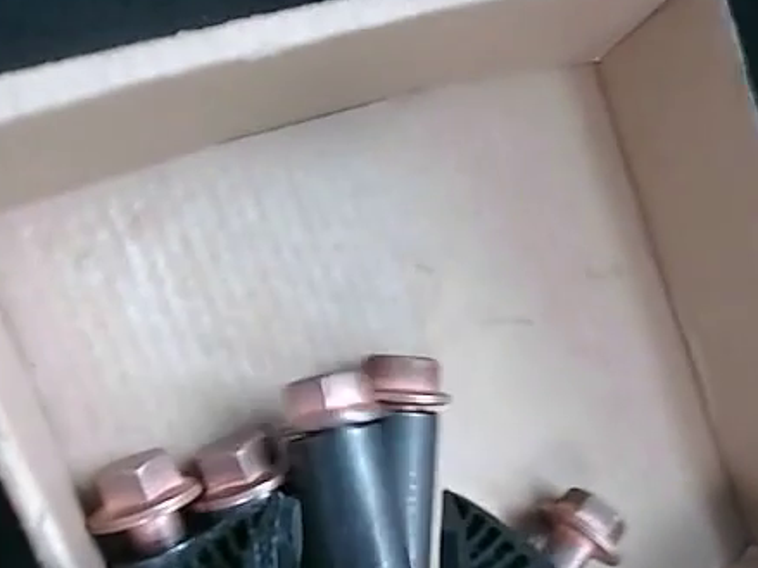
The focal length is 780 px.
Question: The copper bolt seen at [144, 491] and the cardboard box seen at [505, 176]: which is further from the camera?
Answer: The cardboard box is further away.

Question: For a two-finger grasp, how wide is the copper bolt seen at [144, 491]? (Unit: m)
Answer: I'd say 0.015 m.

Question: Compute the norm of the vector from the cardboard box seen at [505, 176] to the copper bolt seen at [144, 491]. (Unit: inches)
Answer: approx 4.2 in

